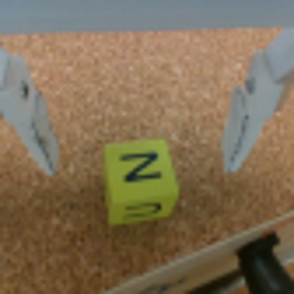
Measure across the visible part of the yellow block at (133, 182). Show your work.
True span ≈ 3.4 cm
Edge pixels: (106, 182), (176, 182)
Span in pixels = 176 - 106 = 70 px
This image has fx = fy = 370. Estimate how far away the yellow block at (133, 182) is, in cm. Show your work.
Distance = focal length * true span / span in pixels = 370 * 3.4 / 70 = 18.0 cm
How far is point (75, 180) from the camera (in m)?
0.212
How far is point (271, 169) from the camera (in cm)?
22.8
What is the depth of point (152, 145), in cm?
19.1
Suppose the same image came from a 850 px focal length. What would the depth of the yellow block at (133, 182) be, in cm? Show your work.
Distance = focal length * true span / span in pixels = 850 * 3.4 / 70 = 41.3 cm
